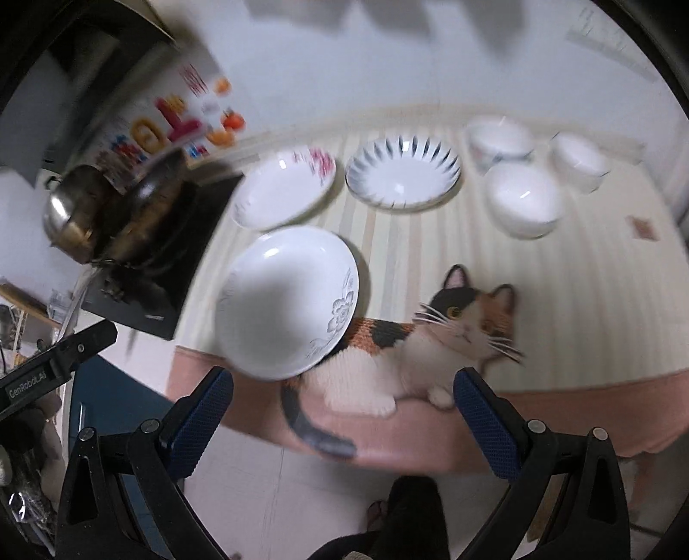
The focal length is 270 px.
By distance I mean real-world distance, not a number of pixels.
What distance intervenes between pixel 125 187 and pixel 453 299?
3.558 feet

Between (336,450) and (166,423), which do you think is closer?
(166,423)

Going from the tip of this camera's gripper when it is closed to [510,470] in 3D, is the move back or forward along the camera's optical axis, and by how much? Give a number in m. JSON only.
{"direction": "back", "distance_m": 0.072}

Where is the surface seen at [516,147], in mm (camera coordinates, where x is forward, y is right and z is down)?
(323, 283, -234)

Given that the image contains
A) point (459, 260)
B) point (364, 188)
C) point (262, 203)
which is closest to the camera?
point (459, 260)

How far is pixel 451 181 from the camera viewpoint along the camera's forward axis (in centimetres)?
36.0

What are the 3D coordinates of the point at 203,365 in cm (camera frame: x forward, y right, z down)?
(35.4, -21.3, 11.4)

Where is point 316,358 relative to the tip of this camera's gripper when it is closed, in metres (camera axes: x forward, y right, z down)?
(0.154, -0.031, 0.038)

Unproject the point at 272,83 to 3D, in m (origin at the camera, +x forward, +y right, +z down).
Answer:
(0.413, -0.148, -0.423)

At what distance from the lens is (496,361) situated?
0.25m

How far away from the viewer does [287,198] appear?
0.47m

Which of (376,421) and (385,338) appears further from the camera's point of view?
(385,338)

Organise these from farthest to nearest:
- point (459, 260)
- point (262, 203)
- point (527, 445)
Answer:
point (262, 203) > point (459, 260) > point (527, 445)

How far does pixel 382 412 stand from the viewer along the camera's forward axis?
0.27 metres

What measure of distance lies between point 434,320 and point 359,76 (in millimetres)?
459

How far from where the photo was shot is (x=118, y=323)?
470 millimetres

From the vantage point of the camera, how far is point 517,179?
312 mm

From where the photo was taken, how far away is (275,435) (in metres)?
0.28

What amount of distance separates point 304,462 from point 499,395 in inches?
38.72

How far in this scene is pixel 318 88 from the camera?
42.4cm

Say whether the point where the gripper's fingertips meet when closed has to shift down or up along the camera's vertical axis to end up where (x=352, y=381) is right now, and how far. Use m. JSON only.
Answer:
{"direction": "down", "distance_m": 0.066}

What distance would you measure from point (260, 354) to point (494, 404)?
29.3cm

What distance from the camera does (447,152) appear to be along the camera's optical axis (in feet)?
1.26

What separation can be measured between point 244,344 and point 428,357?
232mm

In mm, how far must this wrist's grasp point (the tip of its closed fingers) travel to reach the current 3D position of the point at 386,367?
170

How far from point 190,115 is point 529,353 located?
2.639 feet

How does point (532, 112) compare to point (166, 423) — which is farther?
point (532, 112)
